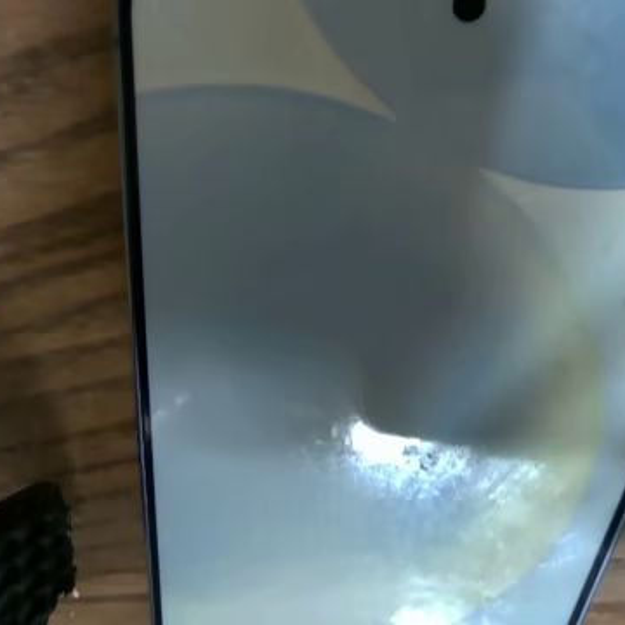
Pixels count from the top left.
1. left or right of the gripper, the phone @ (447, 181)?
right
